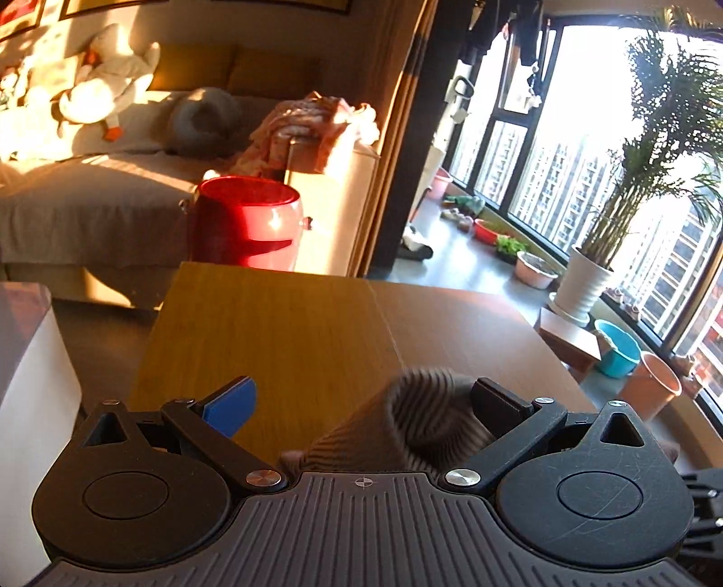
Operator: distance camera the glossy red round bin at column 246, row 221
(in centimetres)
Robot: 57.6 cm.
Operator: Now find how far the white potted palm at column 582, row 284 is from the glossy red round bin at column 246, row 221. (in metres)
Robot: Close to 1.780 m.
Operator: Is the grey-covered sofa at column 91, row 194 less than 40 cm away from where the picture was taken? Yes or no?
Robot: no
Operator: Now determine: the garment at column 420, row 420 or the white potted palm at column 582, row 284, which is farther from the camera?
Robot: The white potted palm is the farther one.
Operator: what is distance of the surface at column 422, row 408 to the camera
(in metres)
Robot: 0.124 m or so.
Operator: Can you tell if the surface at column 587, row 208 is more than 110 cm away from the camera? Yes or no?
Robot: yes
